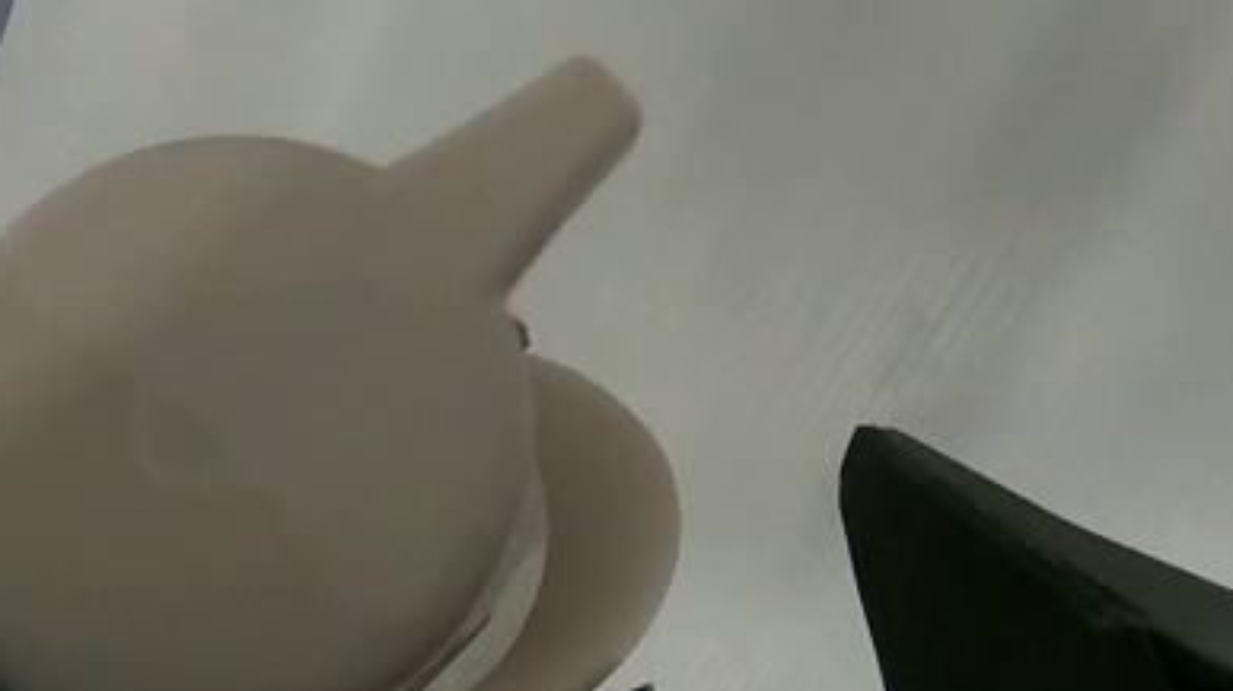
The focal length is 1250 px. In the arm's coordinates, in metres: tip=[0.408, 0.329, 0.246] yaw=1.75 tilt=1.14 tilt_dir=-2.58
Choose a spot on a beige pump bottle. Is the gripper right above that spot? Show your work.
Beige pump bottle: at (253, 495)
Spot straight below the gripper: (1053, 450)
Gap right in the image ~ 0.029 m (as if seen from straight overhead; perspective puts the point's pixel left of the landing spot)
Gap up in the image ~ -0.003 m
Image right, in the arm's axes = (cos(yaw), sin(yaw)) = (cos(1.75), sin(1.75)) = (-0.178, 0.984)
Image up, in the arm's axes = (-sin(yaw), cos(yaw)) = (-0.984, -0.178)
Move = gap right * image right + gap up * image up = 0.029 * (-0.178, 0.984) + (-0.003) * (-0.984, -0.178) = (-0.002, 0.029) m
Target = tip + move = (0.408, 0.329) + (-0.002, 0.029) = (0.406, 0.358) m
Distance to move = sqrt((-0.002)**2 + 0.029**2) = 0.029 m
Lined up (within 0.02 m)? 0.029 >= 0.02, so no
